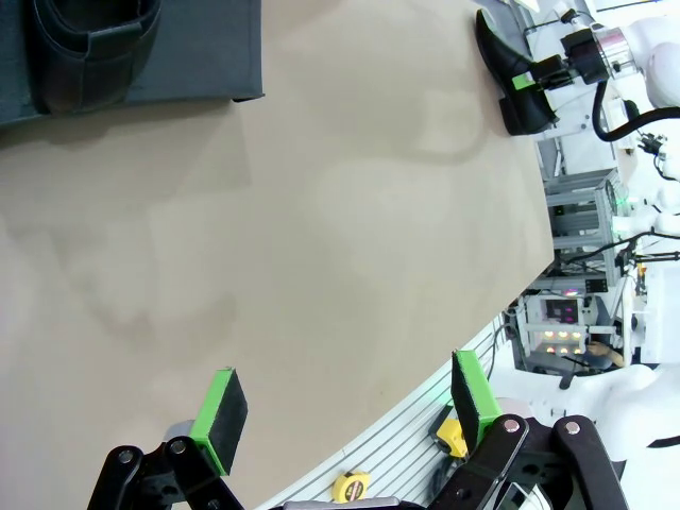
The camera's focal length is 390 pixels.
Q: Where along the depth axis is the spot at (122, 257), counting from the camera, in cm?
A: 26.3cm
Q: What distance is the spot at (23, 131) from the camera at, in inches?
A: 8.2in
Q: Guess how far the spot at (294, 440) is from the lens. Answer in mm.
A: 354mm
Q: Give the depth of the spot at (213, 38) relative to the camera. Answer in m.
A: 0.240m
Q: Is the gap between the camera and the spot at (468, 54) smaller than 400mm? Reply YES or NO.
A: NO
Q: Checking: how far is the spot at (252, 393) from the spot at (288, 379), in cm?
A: 4.0cm
